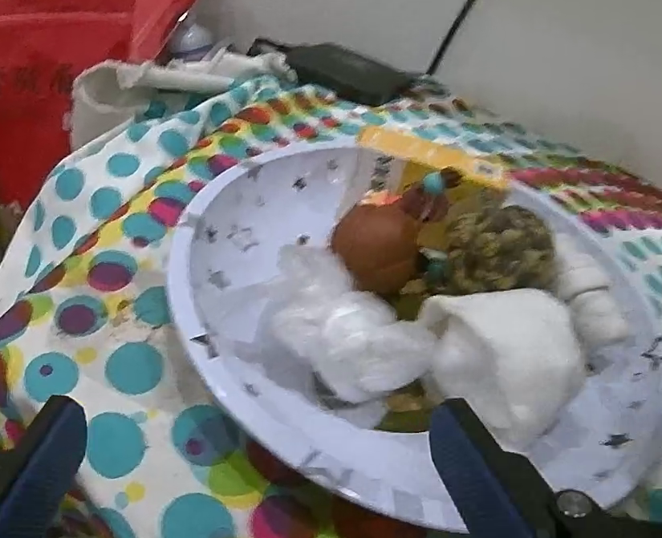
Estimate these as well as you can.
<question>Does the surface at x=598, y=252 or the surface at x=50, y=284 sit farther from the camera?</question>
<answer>surface at x=598, y=252</answer>
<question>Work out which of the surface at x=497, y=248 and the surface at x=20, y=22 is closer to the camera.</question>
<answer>surface at x=497, y=248</answer>
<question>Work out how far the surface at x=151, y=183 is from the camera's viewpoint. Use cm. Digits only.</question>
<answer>28.0</answer>
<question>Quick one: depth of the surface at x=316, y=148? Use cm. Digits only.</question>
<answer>29.9</answer>
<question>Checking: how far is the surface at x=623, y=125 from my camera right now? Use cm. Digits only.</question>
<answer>45.8</answer>
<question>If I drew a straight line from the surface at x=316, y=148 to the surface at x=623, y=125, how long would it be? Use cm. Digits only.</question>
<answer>38.0</answer>
